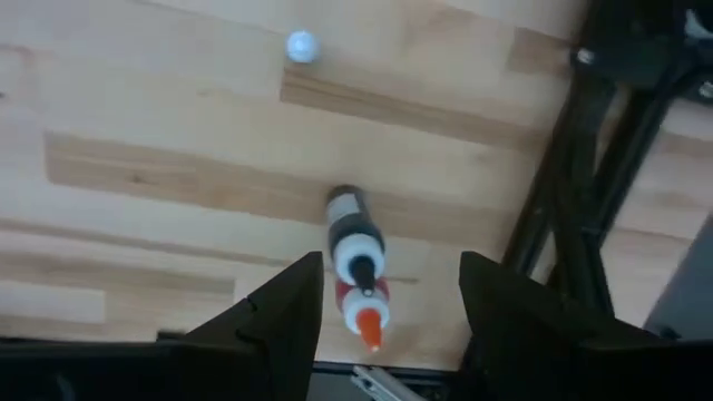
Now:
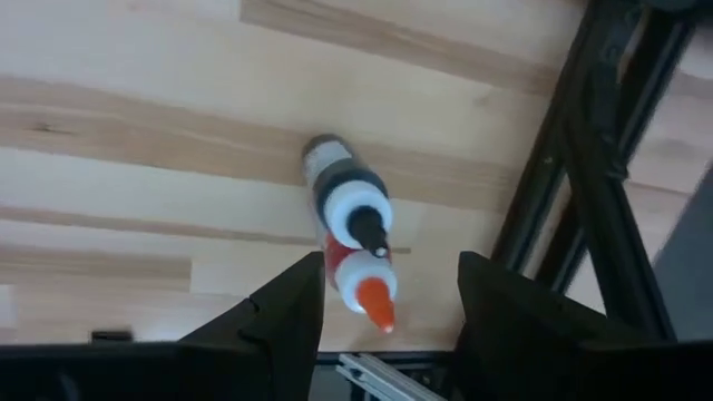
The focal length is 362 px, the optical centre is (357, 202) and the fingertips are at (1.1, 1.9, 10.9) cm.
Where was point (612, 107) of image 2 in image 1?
[591, 169]
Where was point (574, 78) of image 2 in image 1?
[560, 142]
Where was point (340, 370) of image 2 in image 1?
[354, 380]
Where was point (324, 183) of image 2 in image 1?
[336, 232]
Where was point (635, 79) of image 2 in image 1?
[620, 143]
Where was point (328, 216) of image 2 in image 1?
[336, 258]
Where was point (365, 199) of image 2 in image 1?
[364, 250]
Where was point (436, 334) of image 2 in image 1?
[442, 354]
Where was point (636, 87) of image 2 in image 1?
[620, 150]
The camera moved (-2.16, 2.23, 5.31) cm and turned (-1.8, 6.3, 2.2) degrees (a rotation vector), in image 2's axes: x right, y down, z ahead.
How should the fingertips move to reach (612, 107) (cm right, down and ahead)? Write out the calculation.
Match in image 1: (591, 169)
Lens distortion: small
Corrected for the turn = (591, 169) rotated by (1.8, -6.3, -2.2) degrees = (537, 152)
Disparity in x = 537 - 612 = -75 px
Pixels from centre = 537 - 357 = 180 px
Depth = (focal length * move right - pixels from centre * move ahead) / disparity = (362 * (-2.16) - 180 * 5.31) / (-75) = (-781.92 - 955.8) / (-75) = -1737.72 / (-75) = 23.2 cm
Right of the camera: about 16.6 cm
Down from the camera: about -6.2 cm
Offset = (right, down, depth) - fingertips = (16.6, -6.2, 23.2) - (1.1, 1.9, 10.9) = (15.5, -8.1, 12.3) cm
If I closed now, would that point be between the fingertips? no
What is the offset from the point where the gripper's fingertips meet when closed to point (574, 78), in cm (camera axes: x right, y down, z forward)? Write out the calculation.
Match in image 1: (560, 142)
Lens distortion: small
Corrected for the turn = (560, 142) rotated by (1.8, -6.3, -2.2) degrees = (509, 127)
Disparity in x = 509 - 574 = -65 px
Pixels from centre = 509 - 357 = 152 px
Depth = (focal length * move right - pixels from centre * move ahead) / disparity = (362 * (-2.16) - 152 * 5.31) / (-65) = (-781.92 - 807.12) / (-65) = -1589.04 / (-65) = 24.4 cm
Right of the camera: about 14.8 cm
Down from the camera: about -8.5 cm
Offset = (right, down, depth) - fingertips = (14.8, -8.5, 24.4) - (1.1, 1.9, 10.9) = (13.7, -10.4, 13.5) cm
If I closed now, would that point be between the fingertips? no
